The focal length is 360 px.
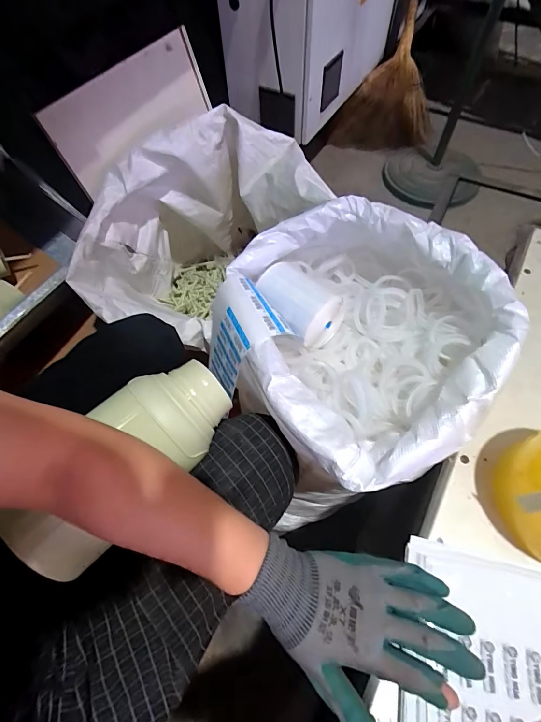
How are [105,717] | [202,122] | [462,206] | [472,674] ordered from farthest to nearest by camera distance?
[462,206] > [202,122] > [105,717] > [472,674]

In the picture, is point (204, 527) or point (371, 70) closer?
point (204, 527)

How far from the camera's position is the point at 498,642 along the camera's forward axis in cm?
31.9

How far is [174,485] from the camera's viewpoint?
31.2 centimetres

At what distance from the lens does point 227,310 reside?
0.477m

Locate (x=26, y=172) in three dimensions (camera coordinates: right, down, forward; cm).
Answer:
(-63.2, -48.8, 92.9)

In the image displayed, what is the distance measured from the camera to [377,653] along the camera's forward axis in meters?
0.299

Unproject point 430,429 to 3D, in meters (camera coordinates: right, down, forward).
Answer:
(0.165, 0.071, 0.370)

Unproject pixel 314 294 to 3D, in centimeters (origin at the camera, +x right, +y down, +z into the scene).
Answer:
(6.0, -9.1, 49.1)

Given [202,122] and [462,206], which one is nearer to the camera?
[202,122]

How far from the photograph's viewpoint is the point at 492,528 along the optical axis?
14.66 inches

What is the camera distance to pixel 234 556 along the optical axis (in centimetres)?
31.0

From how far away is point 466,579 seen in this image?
345 mm

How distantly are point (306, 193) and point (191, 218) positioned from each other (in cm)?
38.2

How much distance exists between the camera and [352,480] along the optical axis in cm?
36.8

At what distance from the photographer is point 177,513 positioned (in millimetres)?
299

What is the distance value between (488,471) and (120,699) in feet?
1.468

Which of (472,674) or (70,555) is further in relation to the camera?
(70,555)

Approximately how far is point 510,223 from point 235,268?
5.243ft

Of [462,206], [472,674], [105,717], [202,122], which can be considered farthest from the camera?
[462,206]

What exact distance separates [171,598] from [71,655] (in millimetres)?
100

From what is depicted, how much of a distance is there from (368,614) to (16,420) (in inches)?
13.09

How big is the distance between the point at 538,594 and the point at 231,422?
36.3 cm
